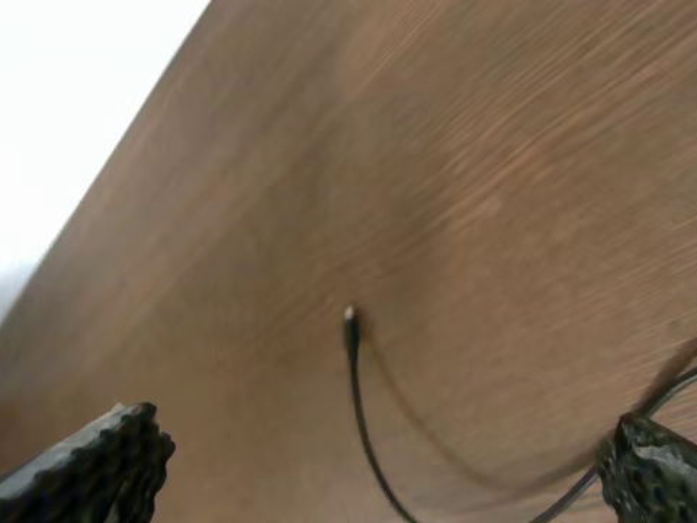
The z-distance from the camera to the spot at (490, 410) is 24.6 cm.
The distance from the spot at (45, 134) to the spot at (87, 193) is 10.1 cm.
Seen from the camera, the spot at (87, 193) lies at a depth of 50.3 cm.
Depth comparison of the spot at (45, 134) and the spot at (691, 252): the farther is the spot at (45, 134).
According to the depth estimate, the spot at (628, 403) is 20.4 cm from the camera.
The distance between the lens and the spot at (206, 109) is 37.4 cm.
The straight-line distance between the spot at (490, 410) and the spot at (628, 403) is 6.9 cm.
